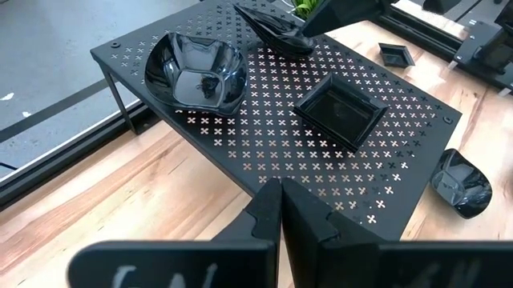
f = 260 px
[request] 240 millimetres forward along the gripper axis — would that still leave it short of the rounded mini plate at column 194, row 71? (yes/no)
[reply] no
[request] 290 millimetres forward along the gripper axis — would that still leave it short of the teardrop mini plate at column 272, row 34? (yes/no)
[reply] no
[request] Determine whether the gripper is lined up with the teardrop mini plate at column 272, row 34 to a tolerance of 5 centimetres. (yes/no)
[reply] no
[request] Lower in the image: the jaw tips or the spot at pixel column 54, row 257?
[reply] the spot at pixel column 54, row 257
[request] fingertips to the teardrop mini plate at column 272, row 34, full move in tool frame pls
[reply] right 3 millimetres, up 74 millimetres, forward 200 millimetres
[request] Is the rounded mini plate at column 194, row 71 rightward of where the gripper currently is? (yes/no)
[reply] no
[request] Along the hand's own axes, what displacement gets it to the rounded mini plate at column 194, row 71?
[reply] left 71 millimetres, up 38 millimetres, forward 157 millimetres
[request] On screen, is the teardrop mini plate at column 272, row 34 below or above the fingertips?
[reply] above
